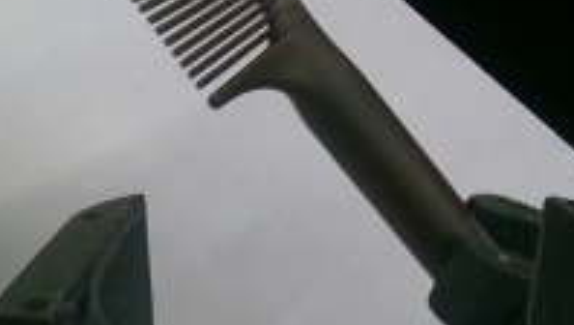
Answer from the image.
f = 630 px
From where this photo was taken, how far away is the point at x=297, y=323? 264 mm.
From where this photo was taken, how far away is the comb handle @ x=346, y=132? 151 mm.
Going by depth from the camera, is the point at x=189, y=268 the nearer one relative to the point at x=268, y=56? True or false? False.
